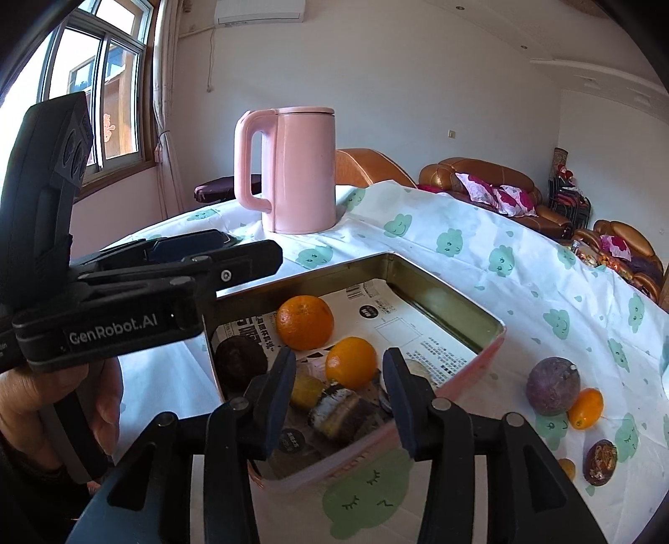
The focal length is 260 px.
Between the spot at (244, 411) and the spot at (471, 131), which is at greater depth?
A: the spot at (244, 411)
B: the spot at (471, 131)
B
Estimate depth: the spot at (316, 239).
A: 0.38 metres
B: 0.10 metres
C: 0.19 metres
A
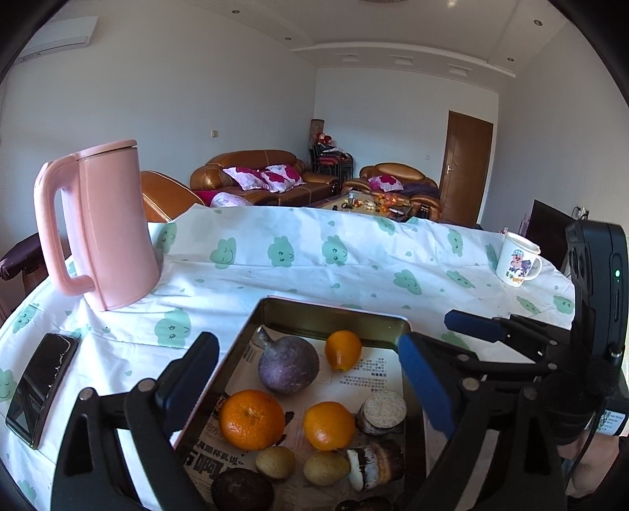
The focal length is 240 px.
Between the spot at (376, 173) and the spot at (211, 204), which is at greater depth?
A: the spot at (211, 204)
B: the spot at (376, 173)
B
Estimate depth: the spot at (392, 180).
A: 10.72 metres
B: 3.34 metres
C: 5.98 metres
D: 19.22 metres
B
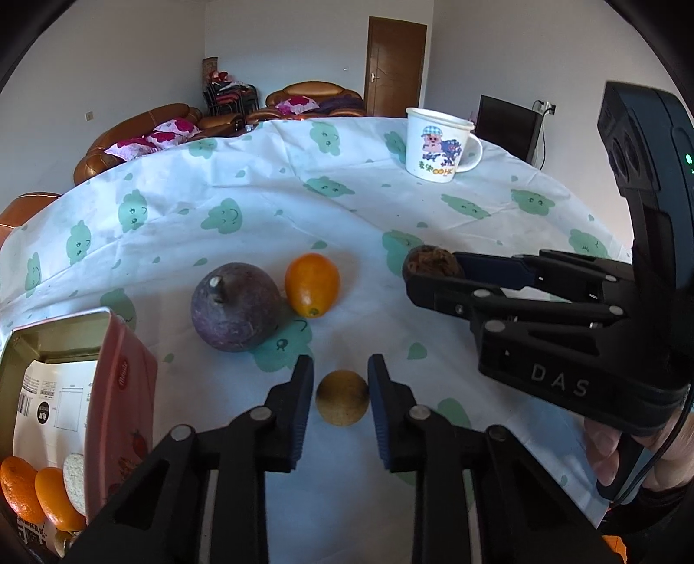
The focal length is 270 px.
Between the spot at (365, 267) and the spot at (167, 119), which is at greater depth?
A: the spot at (365, 267)
B: the spot at (167, 119)
B
Estimate depth: the spot at (354, 171).
A: 1.02 metres
B: 0.71 metres
C: 0.49 metres
D: 0.33 metres
D
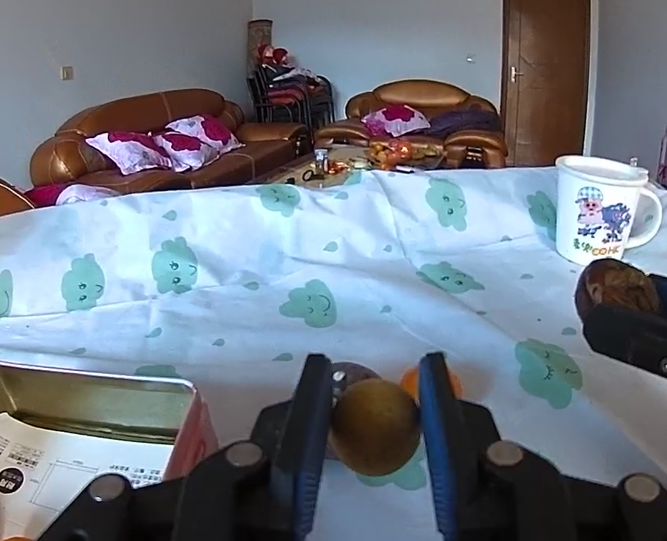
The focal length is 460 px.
Between the spot at (184, 12) and the spot at (9, 294), which is at greater depth?
A: the spot at (184, 12)
B: the spot at (9, 294)
A
Estimate depth: the spot at (106, 131).
A: 2.46 metres
B: 4.33 metres
A
